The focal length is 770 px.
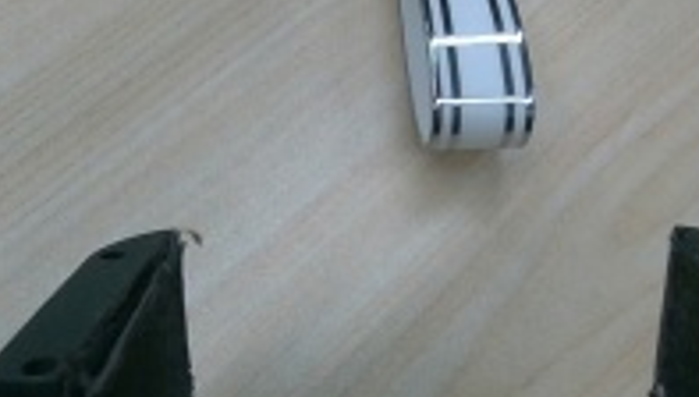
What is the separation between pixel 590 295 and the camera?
13.6 cm

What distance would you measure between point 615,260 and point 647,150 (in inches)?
0.96

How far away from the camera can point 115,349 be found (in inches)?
2.91

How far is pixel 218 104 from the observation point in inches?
5.72

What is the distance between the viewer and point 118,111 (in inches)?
5.63

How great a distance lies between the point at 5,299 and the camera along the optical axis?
128 mm

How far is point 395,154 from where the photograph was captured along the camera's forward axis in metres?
0.14

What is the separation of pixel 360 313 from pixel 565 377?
0.04m

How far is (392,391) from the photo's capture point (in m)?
0.13

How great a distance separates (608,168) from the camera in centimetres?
14.6

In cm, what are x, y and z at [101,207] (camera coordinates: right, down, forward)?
(-4.3, 0.2, 13.6)

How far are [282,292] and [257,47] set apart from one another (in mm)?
49

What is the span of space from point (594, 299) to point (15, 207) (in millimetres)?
103

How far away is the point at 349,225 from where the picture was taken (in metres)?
0.14

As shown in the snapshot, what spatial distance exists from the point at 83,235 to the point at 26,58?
0.124 feet

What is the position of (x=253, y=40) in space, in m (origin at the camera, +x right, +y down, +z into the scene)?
(-0.019, -0.031, 0.151)

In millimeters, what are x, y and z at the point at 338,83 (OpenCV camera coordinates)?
(-2, -22, 149)

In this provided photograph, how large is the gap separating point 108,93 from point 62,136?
12 mm
